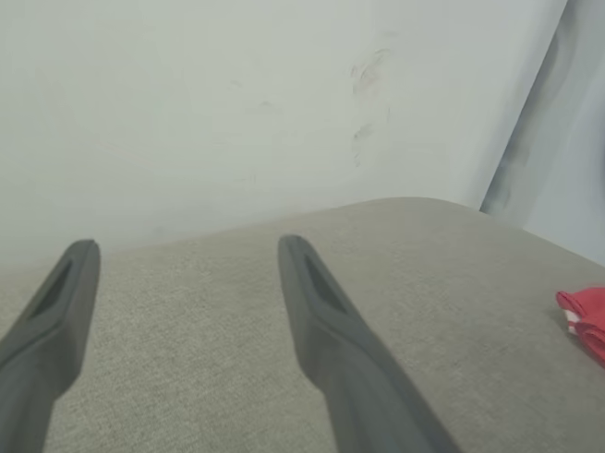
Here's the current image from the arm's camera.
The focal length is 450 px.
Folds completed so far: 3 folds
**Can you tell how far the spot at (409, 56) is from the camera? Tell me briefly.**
Around 74 centimetres.

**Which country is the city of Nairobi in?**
Nairobi is in Kenya.

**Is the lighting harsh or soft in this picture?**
Soft and fairly even

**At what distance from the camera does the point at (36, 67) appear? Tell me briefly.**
Close to 38 centimetres.

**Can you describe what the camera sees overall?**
Two grey gripper fingers reach over a mostly bare, grey-brown surface. Behind it is a plain pale backdrop with a few faint marks. A piece of red and white fabric is partly visible at the right edge.

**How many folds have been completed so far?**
So far, 3 folds have been completed.

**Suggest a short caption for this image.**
Gripper above a nearly empty surface

